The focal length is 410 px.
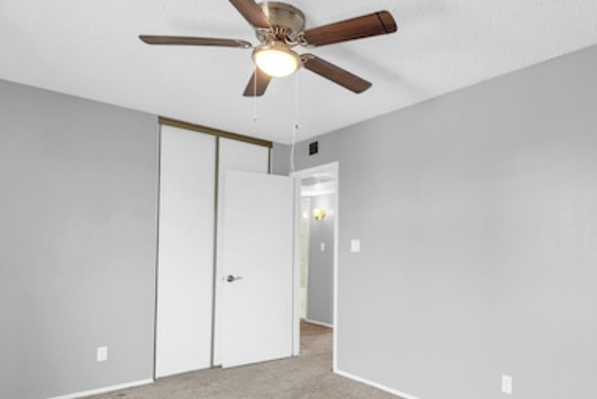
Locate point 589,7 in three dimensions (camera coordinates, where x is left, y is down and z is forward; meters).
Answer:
(-1.54, -1.01, 2.03)

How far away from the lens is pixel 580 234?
7.43 ft

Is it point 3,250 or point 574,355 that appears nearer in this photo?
point 574,355

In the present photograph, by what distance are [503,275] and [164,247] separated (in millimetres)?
3116

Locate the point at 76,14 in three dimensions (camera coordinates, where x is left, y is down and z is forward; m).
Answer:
(1.18, -0.99, 2.62)

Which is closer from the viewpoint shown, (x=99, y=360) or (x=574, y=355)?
(x=574, y=355)

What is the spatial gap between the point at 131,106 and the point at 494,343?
145 inches

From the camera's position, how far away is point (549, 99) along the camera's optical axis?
8.35ft

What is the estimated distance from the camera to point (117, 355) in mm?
3838

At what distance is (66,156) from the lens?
384cm

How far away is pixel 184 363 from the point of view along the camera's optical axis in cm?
415

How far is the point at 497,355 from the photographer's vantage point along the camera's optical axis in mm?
2608

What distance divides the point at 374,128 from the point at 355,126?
0.28 m

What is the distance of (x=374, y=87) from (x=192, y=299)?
2716 mm

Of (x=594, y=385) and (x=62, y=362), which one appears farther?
(x=62, y=362)

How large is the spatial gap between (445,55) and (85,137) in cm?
305

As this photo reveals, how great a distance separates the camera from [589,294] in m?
2.17

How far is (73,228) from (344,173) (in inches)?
96.0

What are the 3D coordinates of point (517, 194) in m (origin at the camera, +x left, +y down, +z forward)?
(-1.53, -0.04, 2.64)

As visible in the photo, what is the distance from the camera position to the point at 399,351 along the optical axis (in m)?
3.37

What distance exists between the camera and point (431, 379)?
10.0 feet
